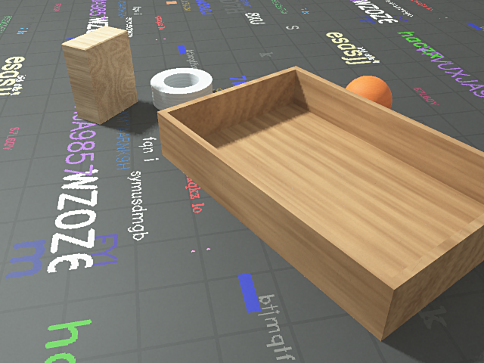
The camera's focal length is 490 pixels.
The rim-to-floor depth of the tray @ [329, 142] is 3.1 centimeters.
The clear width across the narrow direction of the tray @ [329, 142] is 12.4 centimeters.
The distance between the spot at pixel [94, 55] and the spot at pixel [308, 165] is 18.7 centimeters.
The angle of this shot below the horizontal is 36°.
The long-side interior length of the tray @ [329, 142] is 20.1 centimeters.
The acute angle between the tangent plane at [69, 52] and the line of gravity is 0°.
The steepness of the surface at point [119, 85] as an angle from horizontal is 90°.
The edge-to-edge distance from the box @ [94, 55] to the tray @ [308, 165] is 7.4 centimeters.
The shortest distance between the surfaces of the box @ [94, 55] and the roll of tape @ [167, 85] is 1.3 centimeters.
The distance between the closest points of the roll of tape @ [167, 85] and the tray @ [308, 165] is 4.2 centimeters.
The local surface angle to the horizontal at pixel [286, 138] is 0°.
